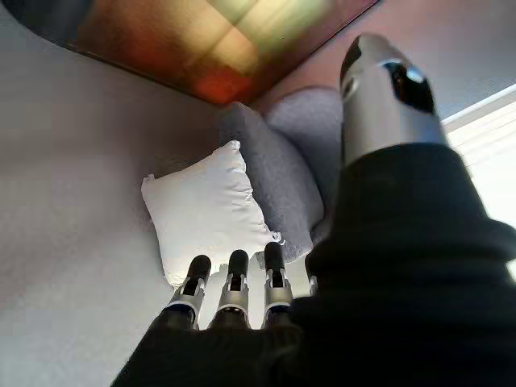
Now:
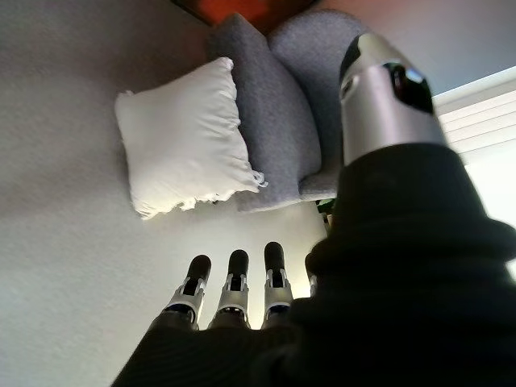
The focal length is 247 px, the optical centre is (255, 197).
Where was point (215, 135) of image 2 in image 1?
[235, 208]
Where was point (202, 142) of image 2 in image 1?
[225, 215]
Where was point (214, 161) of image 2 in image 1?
[237, 230]
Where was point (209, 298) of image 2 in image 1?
hidden
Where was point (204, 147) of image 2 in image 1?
[227, 219]
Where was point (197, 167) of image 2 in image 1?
[223, 237]
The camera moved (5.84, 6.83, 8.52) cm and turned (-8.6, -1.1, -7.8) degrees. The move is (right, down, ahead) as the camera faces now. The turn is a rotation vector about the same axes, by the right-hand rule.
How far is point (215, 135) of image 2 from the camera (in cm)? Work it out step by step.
Match in image 1: (235, 208)
Lens distortion: small
With the camera's turn undone = (235, 208) rotated by (8.6, 1.1, 7.8) degrees = (241, 168)
Disparity in y = 168 - 135 = 33 px
Pixels from centre = 168 - 197 = -29 px
Depth = (focal length * move down - pixels from centre * move ahead) / disparity = (247 * 6.83 - (-29) * 8.52) / 33 = (1687.01 - (-247.08)) / 33 = 1934.09 / 33 = 58.6 cm
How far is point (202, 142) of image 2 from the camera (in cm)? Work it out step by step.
Match in image 1: (225, 215)
Lens distortion: small
With the camera's turn undone = (225, 215) rotated by (8.6, 1.1, 7.8) degrees = (230, 174)
Disparity in y = 174 - 142 = 32 px
Pixels from centre = 174 - 197 = -23 px
Depth = (focal length * move down - pixels from centre * move ahead) / disparity = (247 * 6.83 - (-23) * 8.52) / 32 = (1687.01 - (-195.96)) / 32 = 1882.97 / 32 = 58.8 cm
